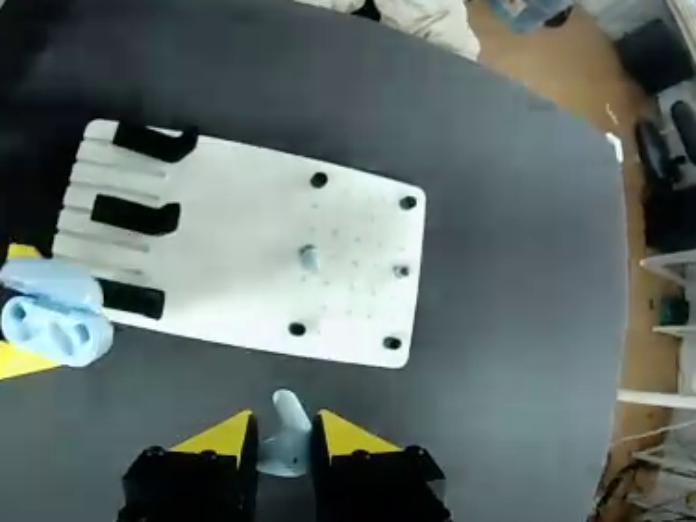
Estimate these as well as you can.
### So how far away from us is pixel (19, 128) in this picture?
~24 centimetres.

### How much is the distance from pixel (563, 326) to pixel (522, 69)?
~153 centimetres.

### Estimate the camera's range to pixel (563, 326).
~40 centimetres.

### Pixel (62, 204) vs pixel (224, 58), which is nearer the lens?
Pixel (62, 204).

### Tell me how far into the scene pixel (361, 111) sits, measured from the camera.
~34 centimetres.

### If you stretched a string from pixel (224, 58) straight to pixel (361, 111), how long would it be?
~14 centimetres.

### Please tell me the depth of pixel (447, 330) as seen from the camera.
~34 centimetres.

